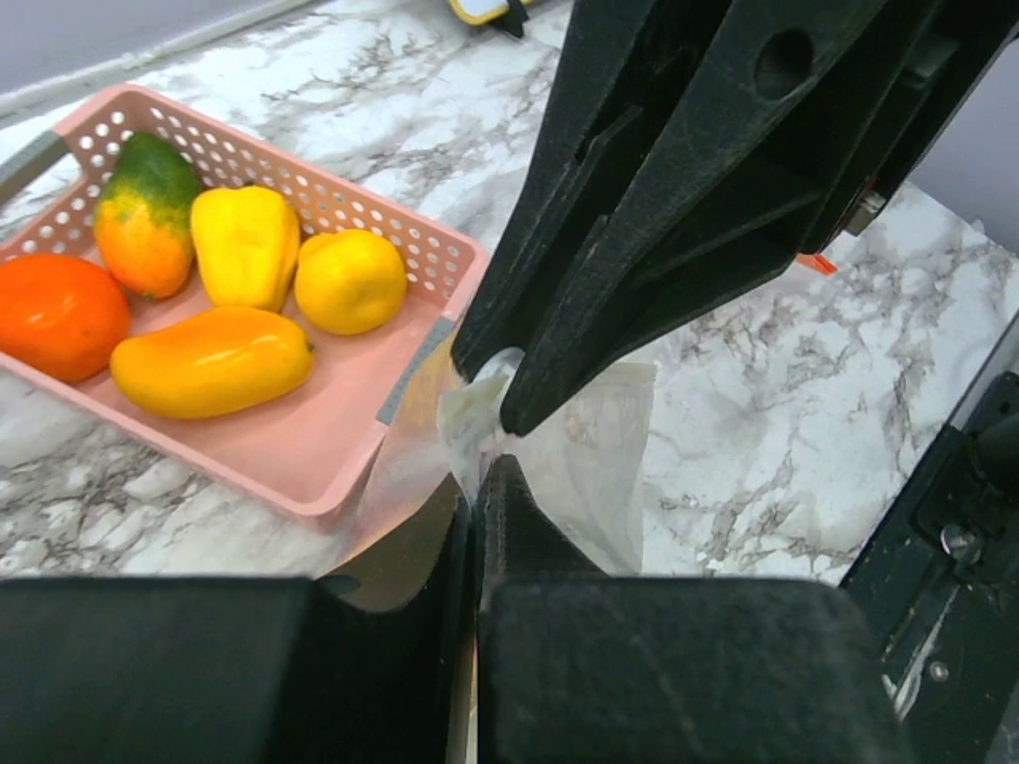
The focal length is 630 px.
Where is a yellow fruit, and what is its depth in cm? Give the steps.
Position in the image: (352, 277)
Edges: (295, 282), (405, 282)
Size in pixels = 405 - 295 = 110 px
True size ~ 7.3 cm
Distance = focal length * true size / size in pixels = 630 * 7.3 / 110 = 41.8 cm
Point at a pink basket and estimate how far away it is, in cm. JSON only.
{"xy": [295, 452], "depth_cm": 41.6}
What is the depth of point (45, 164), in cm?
40.0
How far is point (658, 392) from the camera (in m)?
0.486
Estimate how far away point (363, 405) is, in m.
0.438
